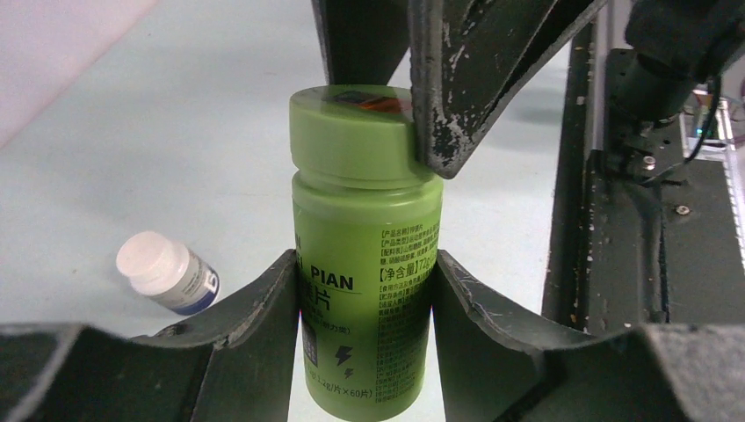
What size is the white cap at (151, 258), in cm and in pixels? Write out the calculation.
Actual span ~ 4.3 cm
Endpoints: (132, 237), (168, 278)
Span in pixels = sqrt((168 - 132)**2 + (278 - 237)**2) = 55 px
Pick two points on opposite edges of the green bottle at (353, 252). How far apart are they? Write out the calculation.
Actual span ~ 4.4 cm
Endpoints: (298, 255), (435, 249)
Span in pixels = sqrt((435 - 298)**2 + (255 - 249)**2) = 137 px
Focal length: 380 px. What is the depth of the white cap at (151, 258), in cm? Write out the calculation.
Depth = focal length * actual span / span in pixels = 380 * 4.3 / 55 = 29.7 cm
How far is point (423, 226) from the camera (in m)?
0.114
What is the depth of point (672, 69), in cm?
34.1
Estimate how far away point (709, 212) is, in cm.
34.4
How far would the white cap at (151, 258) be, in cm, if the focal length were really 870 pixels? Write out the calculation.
Depth = focal length * actual span / span in pixels = 870 * 4.3 / 55 = 68.0 cm
